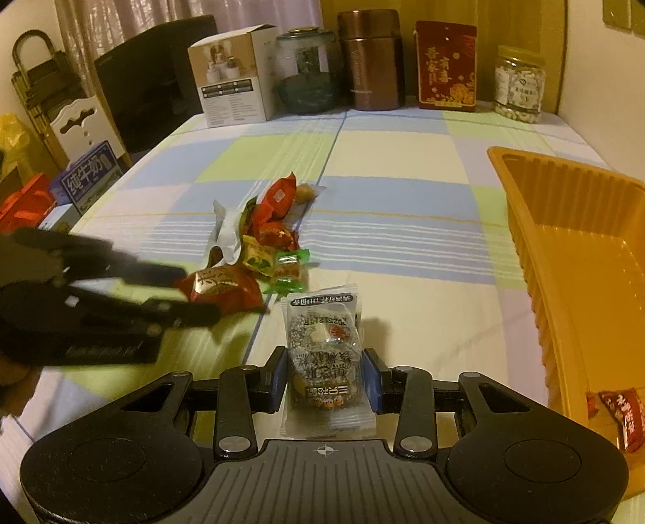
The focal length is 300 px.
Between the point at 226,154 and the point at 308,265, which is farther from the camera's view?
the point at 226,154

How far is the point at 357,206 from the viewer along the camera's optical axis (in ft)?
0.991

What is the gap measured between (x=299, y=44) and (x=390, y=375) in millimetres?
541

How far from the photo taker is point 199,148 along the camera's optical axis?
49.1 centimetres

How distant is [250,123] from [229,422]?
0.578 metres

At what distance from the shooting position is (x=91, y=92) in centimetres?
134.8

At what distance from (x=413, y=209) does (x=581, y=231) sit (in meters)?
0.184

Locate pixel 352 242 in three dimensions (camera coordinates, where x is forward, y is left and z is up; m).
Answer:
(0.265, -0.026, 0.017)

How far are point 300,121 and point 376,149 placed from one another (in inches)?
7.43

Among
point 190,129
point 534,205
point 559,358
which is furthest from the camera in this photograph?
point 190,129

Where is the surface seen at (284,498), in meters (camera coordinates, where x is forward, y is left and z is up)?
(0.041, 0.007, -0.039)

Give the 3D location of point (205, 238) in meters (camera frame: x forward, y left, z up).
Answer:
(0.300, 0.119, 0.025)

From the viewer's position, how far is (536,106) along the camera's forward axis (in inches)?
16.27

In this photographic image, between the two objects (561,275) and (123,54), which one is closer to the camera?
(561,275)

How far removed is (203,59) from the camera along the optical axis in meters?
0.451

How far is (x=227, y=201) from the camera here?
0.345 metres

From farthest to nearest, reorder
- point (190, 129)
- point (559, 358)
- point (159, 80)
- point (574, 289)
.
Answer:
point (159, 80) → point (190, 129) → point (574, 289) → point (559, 358)

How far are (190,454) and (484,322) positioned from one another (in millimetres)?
196

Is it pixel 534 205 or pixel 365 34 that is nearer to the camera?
pixel 534 205

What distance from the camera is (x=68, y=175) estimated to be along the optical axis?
24.79 inches

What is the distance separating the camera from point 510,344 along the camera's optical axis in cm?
17.3

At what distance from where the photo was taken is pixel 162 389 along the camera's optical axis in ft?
0.250

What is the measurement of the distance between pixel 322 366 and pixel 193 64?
0.587 meters
